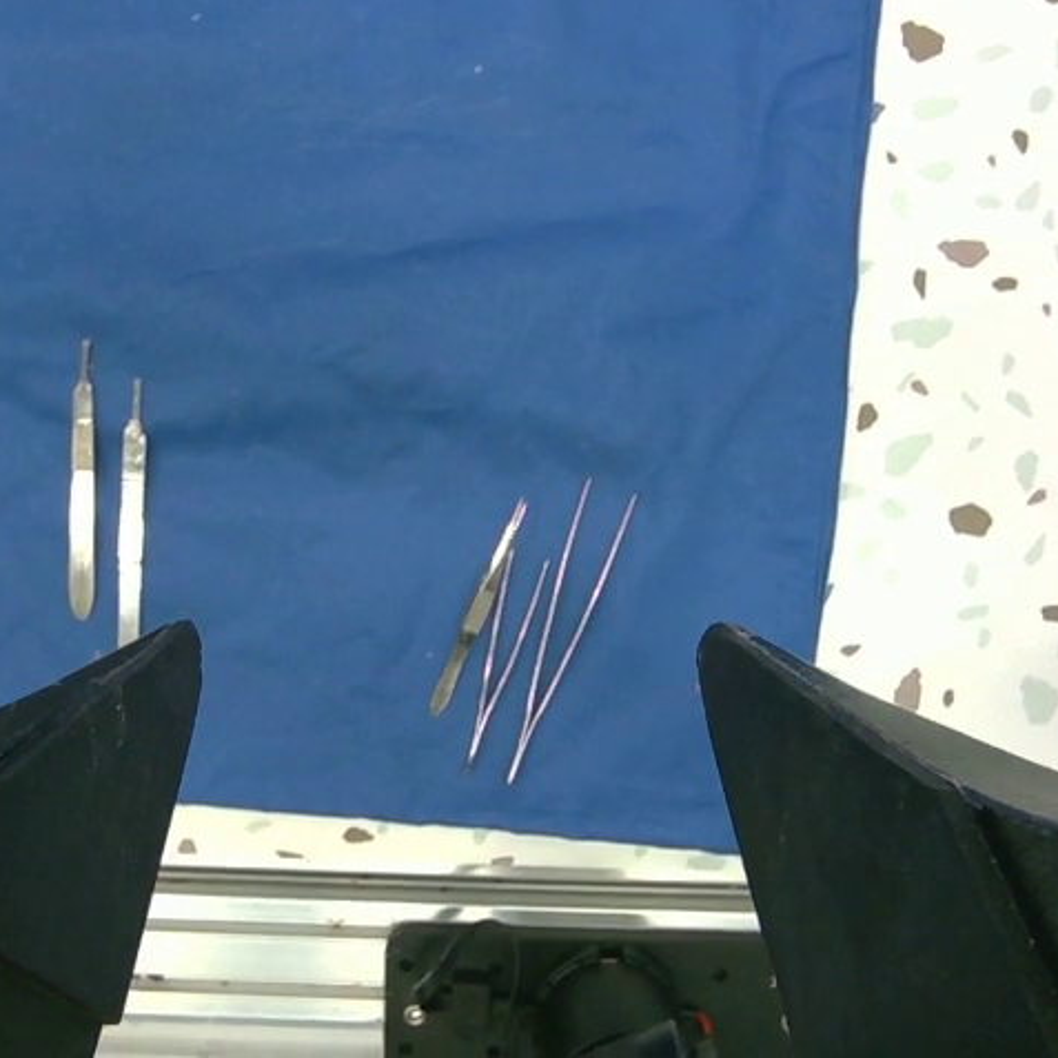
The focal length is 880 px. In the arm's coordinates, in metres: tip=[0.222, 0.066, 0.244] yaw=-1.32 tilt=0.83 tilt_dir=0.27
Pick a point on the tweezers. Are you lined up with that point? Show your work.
Tweezers: pixel (471, 626)
Going straight down, the gripper lands at: (468, 558)
Error right in the picture ≈ 0.001 m
Error up in the picture ≈ -0.029 m
Picture right, in the arm's axes = (cos(yaw), sin(yaw)) = (cos(-1.32), sin(-1.32)) = (0.248, -0.969)
Picture up, in the arm's axes = (-sin(yaw), cos(yaw)) = (0.969, 0.248)
Move = error right · picture right + error up · picture up = 0.001 · (0.248, -0.969) + (-0.029) · (0.969, 0.248) = (-0.028, -0.008) m
New position = tip + move = (0.222, 0.066) + (-0.028, -0.008) = (0.194, 0.058) m
Length of the move = √((-0.028)² + (-0.008)²) = 0.029 m
Lined up (within 0.02 m)? 0.029 ≥ 0.02, so no
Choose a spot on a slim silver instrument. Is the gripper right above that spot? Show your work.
Slim silver instrument: pixel (80, 424)
Going straight down, the gripper lands at: (468, 558)
Error right in the picture ≈ -0.166 m
Error up in the picture ≈ 0.058 m
Picture right, in the arm's axes = (cos(yaw), sin(yaw)) = (cos(-1.32), sin(-1.32)) = (0.248, -0.969)
Picture up, in the arm's axes = (-sin(yaw), cos(yaw)) = (0.969, 0.248)
Move = error right · picture right + error up · picture up = -0.166 · (0.248, -0.969) + 0.058 · (0.969, 0.248) = (0.015, 0.175) m
New position = tip + move = (0.222, 0.066) + (0.015, 0.175) = (0.237, 0.241) m
Length of the move = √(0.015² + 0.175²) = 0.176 m
Lined up (within 0.02 m)? 0.176 ≥ 0.02, so no
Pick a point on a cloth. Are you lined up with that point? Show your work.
Cloth: pixel (426, 260)
Going straight down, the gripper lands at: (468, 558)
Error right in the picture ≈ -0.018 m
Error up in the picture ≈ 0.124 m
Picture right, in the arm's axes = (cos(yaw), sin(yaw)) = (cos(-1.32), sin(-1.32)) = (0.248, -0.969)
Picture up, in the arm's axes = (-sin(yaw), cos(yaw)) = (0.969, 0.248)
Move = error right · picture right + error up · picture up = -0.018 · (0.248, -0.969) + 0.124 · (0.969, 0.248) = (0.116, 0.048) m
New position = tip + move = (0.222, 0.066) + (0.116, 0.048) = (0.338, 0.114) m
Length of the move = √(0.116² + 0.048²) = 0.126 m
Lined up (within 0.02 m)? 0.126 ≥ 0.02, so no
